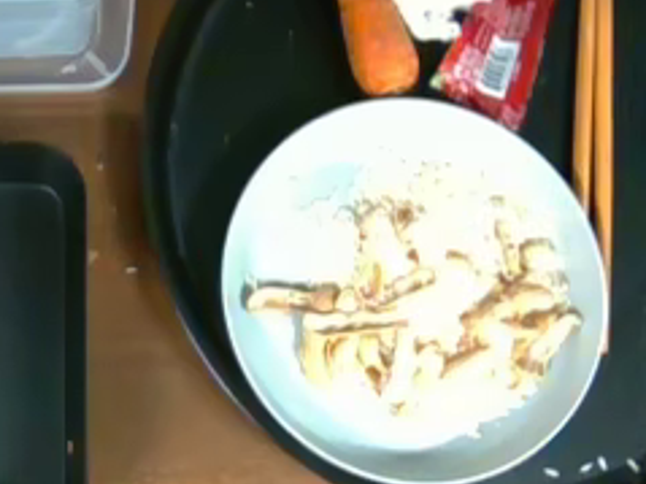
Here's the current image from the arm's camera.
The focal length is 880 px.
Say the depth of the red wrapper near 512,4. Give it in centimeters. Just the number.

48.9

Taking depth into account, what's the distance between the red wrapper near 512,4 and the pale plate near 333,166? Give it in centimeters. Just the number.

13.1

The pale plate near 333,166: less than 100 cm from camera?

yes

